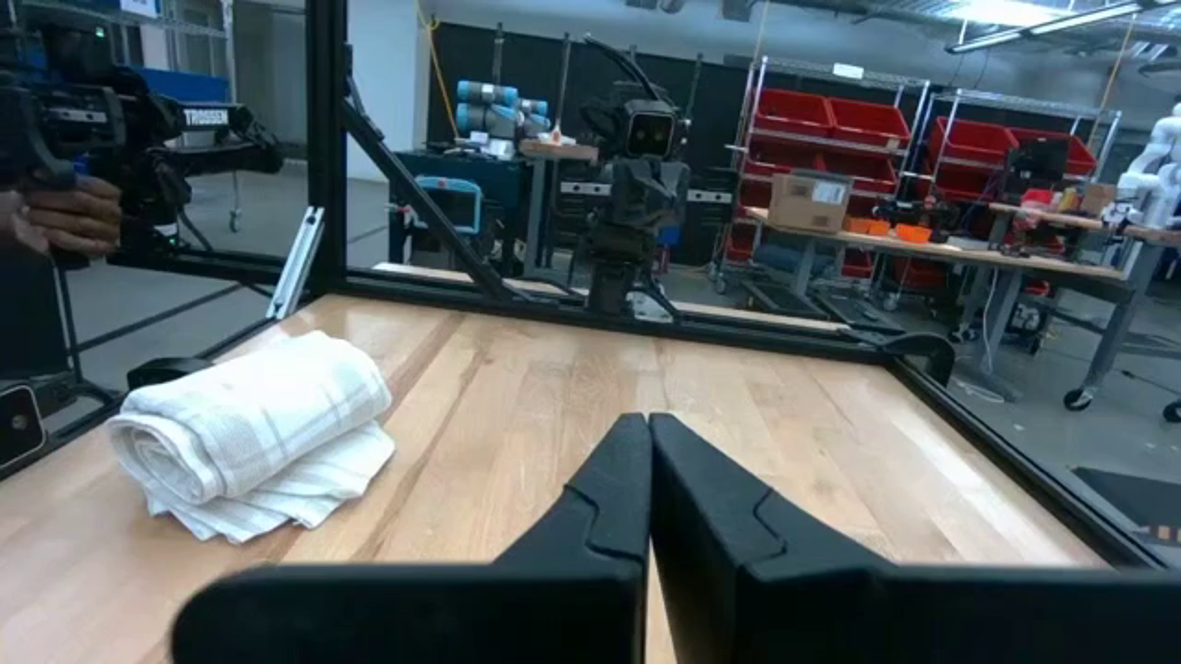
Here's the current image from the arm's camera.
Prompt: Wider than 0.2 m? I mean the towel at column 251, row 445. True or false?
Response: false

